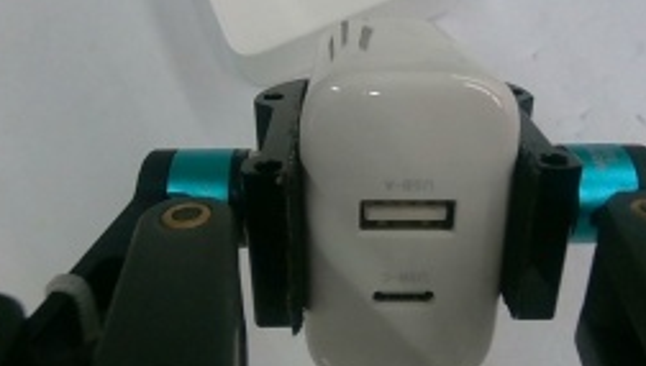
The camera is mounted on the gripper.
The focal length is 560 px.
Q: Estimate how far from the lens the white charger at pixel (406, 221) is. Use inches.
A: It's about 3.4 inches away.
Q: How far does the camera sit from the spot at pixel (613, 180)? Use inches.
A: About 3.3 inches.
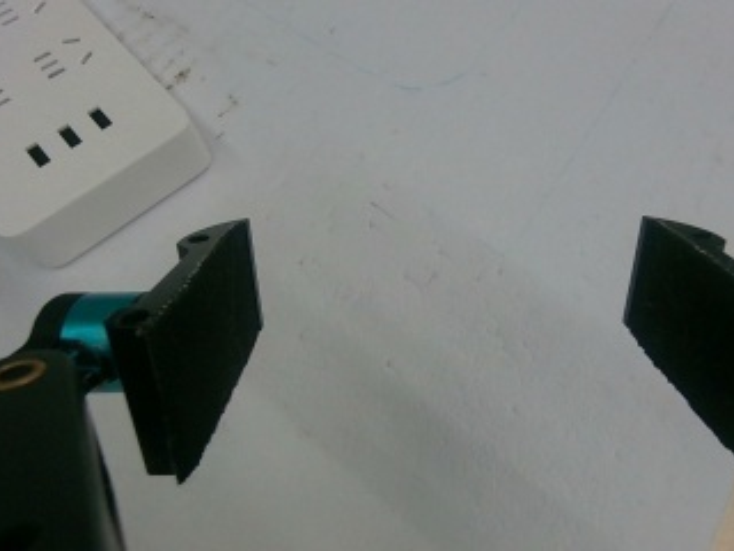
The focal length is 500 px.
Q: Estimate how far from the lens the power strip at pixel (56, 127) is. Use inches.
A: It's about 8.5 inches away.
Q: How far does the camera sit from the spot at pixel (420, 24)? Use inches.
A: About 10.9 inches.
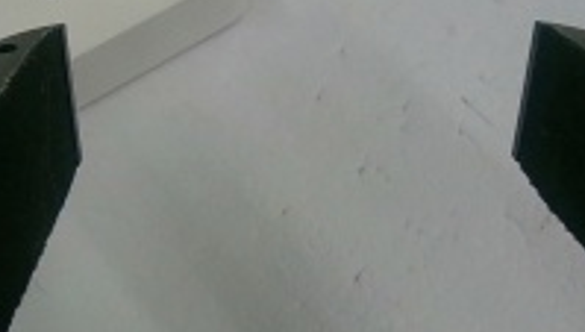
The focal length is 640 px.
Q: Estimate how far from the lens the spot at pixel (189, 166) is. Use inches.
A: It's about 7.9 inches away.
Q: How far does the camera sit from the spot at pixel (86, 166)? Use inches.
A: About 7.8 inches.
